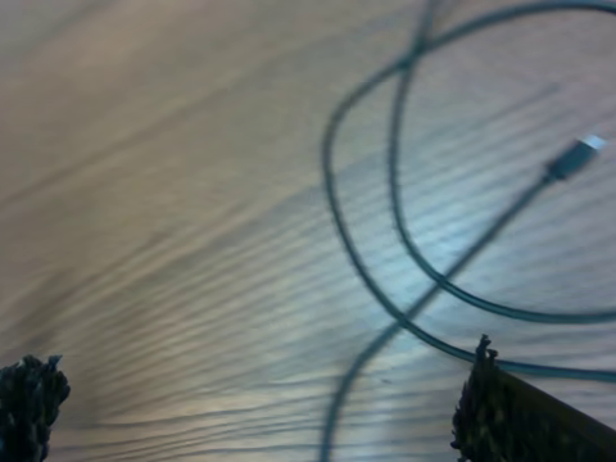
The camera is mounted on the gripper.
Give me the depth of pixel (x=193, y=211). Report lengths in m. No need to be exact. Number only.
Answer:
0.30
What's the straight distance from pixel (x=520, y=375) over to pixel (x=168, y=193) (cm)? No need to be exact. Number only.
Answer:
25
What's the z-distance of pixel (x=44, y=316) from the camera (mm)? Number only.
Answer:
316
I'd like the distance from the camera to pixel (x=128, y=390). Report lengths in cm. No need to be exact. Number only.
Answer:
28
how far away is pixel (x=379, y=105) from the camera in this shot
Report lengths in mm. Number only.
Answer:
272
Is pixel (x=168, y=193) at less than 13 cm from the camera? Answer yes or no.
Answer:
No.
